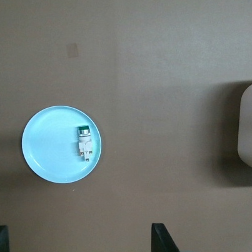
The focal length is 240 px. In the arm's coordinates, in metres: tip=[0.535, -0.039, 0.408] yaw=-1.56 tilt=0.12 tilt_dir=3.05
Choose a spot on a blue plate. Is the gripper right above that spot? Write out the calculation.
Blue plate: pixel (47, 154)
Spot straight below the gripper: (94, 129)
Offset right in the image ≈ -0.114 m
Offset up in the image ≈ -0.061 m
Image right, in the arm's axes = (cos(yaw), sin(yaw)) = (cos(-1.56), sin(-1.56)) = (0.011, -1.000)
Image up, in the arm's axes = (-sin(yaw), cos(yaw)) = (1.000, 0.011)
Move = offset right * image right + offset up * image up = -0.114 * (0.011, -1.000) + (-0.061) * (1.000, 0.011) = (-0.062, 0.113) m
New position = tip + move = (0.535, -0.039) + (-0.062, 0.113) = (0.473, 0.074) m
Distance to move = sqrt((-0.062)^2 + 0.113^2) = 0.129 m
Lined up (within 0.02 m)? 0.129 >= 0.02, so no
